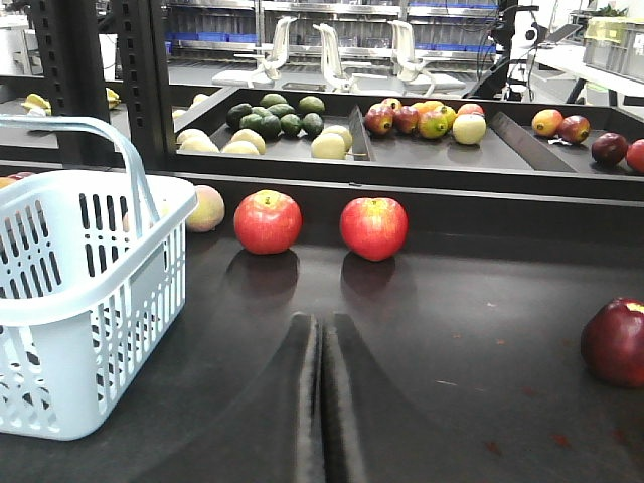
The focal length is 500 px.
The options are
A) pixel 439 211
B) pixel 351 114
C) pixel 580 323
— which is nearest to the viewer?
pixel 580 323

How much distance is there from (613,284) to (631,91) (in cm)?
149.6

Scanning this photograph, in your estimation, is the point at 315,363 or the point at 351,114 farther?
the point at 351,114

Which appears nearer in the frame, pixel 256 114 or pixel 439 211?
pixel 439 211

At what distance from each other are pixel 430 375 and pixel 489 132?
1119mm

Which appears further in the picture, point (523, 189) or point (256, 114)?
point (256, 114)

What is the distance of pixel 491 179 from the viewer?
89.3cm

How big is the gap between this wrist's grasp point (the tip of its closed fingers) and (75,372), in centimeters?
33.2

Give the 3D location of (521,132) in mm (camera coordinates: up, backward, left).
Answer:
(245, -1285, -521)

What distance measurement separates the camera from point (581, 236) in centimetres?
80.5

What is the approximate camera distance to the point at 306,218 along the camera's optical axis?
83.4cm

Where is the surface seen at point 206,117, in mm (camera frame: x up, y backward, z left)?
(279, -1263, 284)

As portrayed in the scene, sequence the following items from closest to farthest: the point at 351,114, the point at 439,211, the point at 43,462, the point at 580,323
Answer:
the point at 43,462 → the point at 580,323 → the point at 439,211 → the point at 351,114

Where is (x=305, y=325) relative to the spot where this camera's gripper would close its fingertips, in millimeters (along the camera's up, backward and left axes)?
(9, 13, 3)

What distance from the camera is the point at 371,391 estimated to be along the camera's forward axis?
3.24 inches

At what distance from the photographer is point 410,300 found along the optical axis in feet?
2.090

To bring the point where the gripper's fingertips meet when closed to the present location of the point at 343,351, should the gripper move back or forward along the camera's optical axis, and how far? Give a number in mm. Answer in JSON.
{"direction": "back", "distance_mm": 24}

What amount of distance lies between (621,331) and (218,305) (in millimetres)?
431

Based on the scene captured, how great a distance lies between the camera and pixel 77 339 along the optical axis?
0.374 meters

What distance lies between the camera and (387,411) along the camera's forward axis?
0.252 ft

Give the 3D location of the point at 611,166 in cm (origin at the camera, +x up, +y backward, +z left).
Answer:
(14.3, -117.6, -68.7)

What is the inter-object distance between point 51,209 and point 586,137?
1.290 meters

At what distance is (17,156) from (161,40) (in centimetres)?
38.0

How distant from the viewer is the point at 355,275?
69.0 centimetres

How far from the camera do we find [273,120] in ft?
4.216

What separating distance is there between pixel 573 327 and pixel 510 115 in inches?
41.60

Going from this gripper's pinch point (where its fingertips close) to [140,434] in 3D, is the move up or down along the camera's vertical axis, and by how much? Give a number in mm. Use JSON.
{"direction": "down", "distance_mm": 147}
